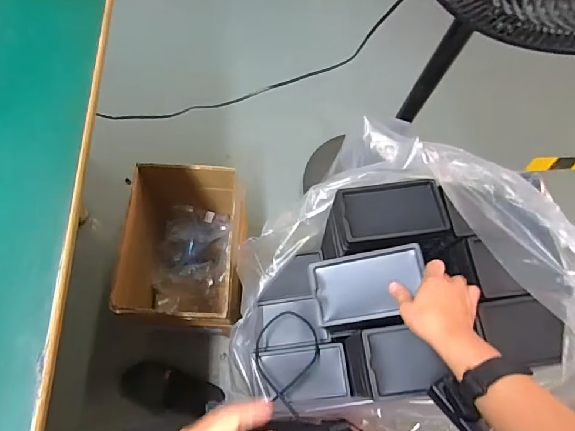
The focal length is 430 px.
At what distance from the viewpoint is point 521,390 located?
419mm

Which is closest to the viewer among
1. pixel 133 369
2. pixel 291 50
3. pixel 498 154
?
pixel 133 369

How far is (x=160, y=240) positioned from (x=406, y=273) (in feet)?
2.150

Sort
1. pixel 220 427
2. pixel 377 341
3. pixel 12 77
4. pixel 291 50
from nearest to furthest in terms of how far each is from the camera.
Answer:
pixel 220 427
pixel 12 77
pixel 377 341
pixel 291 50

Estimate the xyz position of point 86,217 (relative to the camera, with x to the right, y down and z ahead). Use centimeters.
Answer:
(-54.3, 0.4, 113.3)

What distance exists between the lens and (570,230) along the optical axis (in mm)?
609

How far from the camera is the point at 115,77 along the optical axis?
5.132 feet

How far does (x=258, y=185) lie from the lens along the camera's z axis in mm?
1294

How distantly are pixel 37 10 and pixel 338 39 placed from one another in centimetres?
122.0

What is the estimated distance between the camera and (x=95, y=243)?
1111mm

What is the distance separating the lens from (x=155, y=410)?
1.011 metres

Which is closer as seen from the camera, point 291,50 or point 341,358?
point 341,358

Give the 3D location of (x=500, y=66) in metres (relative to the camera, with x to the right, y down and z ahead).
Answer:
(0.833, -0.586, 1.681)

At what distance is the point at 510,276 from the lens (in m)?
0.592

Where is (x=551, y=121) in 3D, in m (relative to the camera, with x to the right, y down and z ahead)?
(1.108, -0.396, 1.814)

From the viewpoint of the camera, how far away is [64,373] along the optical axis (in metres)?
0.988

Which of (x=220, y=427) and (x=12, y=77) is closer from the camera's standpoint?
(x=220, y=427)

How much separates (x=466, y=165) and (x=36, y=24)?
2.114 ft

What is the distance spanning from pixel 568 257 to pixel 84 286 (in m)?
1.023

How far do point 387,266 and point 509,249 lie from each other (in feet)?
0.564

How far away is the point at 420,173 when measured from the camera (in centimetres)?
67.5

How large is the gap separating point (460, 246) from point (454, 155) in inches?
5.90

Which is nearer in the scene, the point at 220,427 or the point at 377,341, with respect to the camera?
the point at 220,427
